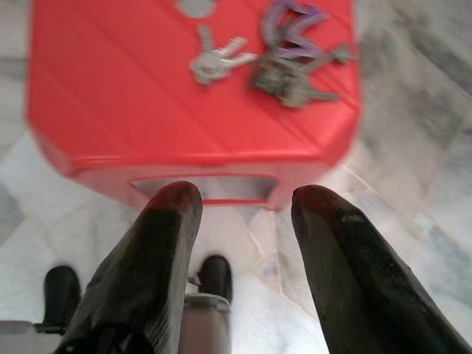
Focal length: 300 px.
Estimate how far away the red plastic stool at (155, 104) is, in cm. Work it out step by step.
Real size ~ 25.4 cm
Edge pixels: (29, 104), (359, 104)
Apparent size = 359 - 29 = 330 px
Depth = focal length * real size / apparent size = 300 * 25.4 / 330 = 23.1 cm
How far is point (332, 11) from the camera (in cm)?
23.9
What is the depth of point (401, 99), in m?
0.705
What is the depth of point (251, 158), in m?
0.223
